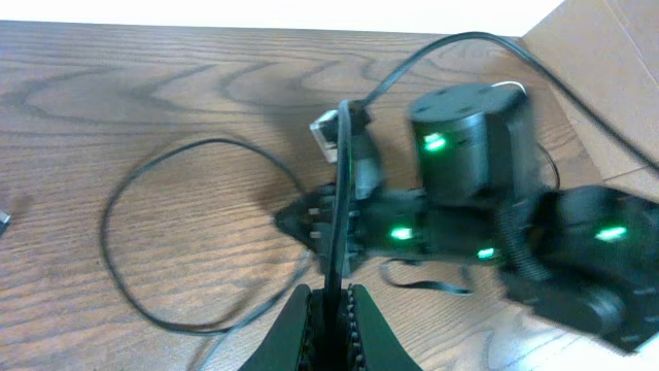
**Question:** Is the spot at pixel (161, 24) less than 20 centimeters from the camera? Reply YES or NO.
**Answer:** NO

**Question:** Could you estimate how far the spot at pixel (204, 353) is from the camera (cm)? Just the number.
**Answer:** 32.0

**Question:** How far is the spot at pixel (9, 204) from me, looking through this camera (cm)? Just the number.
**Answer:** 29.8

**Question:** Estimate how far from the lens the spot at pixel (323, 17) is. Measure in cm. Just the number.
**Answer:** 53.1

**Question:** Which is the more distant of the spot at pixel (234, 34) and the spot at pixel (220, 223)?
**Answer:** spot at pixel (234, 34)

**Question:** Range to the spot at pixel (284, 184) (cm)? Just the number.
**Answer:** 42.1

